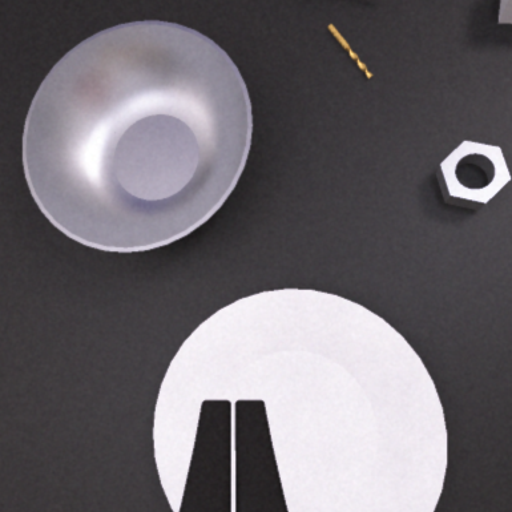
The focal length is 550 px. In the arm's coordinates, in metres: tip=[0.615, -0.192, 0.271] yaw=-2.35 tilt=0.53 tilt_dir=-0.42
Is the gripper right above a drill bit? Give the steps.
Drill bit: at (347, 48)
Spot straight below the gripper: (313, 372)
Offset right in the image ≈ 0.031 m
Offset up in the image ≈ 0.237 m
Image right, in the arm's axes = (cos(yaw), sin(yaw)) = (cos(-2.35), sin(-2.35)) = (-0.703, -0.711)
Image up, in the arm's axes = (-sin(yaw), cos(yaw)) = (0.711, -0.703)
Move = offset right · image right + offset up · image up = 0.031 · (-0.703, -0.711) + 0.237 · (0.711, -0.703) = (0.147, -0.189) m
Target = tip + move = (0.615, -0.192) + (0.147, -0.189) = (0.762, -0.381) m
Length of the move = √(0.147² + (-0.189)²) = 0.239 m
Lined up (within 0.02 m)? 0.239 ≥ 0.02, so no
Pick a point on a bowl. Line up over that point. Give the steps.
Bowl: at (137, 136)
Spot straight below the gripper: (313, 372)
Offset right in the image ≈ -0.133 m
Offset up in the image ≈ 0.181 m
Image right, in the arm's axes = (cos(yaw), sin(yaw)) = (cos(-2.35), sin(-2.35)) = (-0.703, -0.711)
Image up, in the arm's axes = (-sin(yaw), cos(yaw)) = (0.711, -0.703)
Move = offset right · image right + offset up · image up = -0.133 · (-0.703, -0.711) + 0.181 · (0.711, -0.703) = (0.222, -0.033) m
Target = tip + move = (0.615, -0.192) + (0.222, -0.033) = (0.837, -0.225) m
Length of the move = √(0.222² + (-0.033)²) = 0.224 m
Already lined up (within 0.02 m)? 0.224 ≥ 0.02, so no
